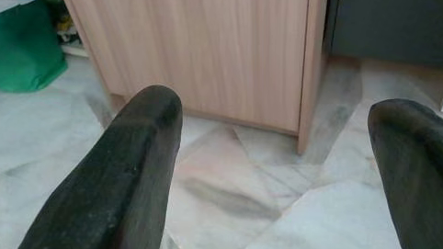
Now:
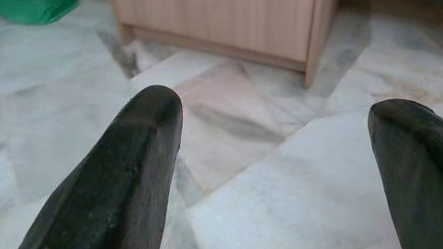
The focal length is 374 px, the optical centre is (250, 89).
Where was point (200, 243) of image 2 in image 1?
out of view
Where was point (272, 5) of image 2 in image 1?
[261, 82]
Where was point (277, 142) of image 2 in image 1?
[272, 219]
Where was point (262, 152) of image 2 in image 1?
[258, 230]
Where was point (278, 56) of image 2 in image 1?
[270, 126]
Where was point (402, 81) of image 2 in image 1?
hidden
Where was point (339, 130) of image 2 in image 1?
[335, 202]
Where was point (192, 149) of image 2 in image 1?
[187, 231]
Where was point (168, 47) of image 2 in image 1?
hidden
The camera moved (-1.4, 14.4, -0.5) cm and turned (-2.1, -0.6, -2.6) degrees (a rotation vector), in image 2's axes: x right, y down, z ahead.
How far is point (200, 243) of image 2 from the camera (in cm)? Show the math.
In image 1: out of view, so can't triangulate
Estimated depth ~ 70.1 cm
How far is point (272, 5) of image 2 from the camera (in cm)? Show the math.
In image 1: (261, 82)
Lens distortion: small
Corrected for the turn = (261, 82) rotated by (2.1, 0.6, 2.6) degrees = (266, 69)
Shift in y = 69 - 5 = 64 px
Pixels from centre = 69 - 89 = -20 px
Depth = (focal length * move down - pixels from centre * move ahead) / shift = (374 * 14.4 - (-20) * (-0.5)) / 64 = (5385.6 - 10) / 64 = 5375.6 / 64 = 84.0 cm
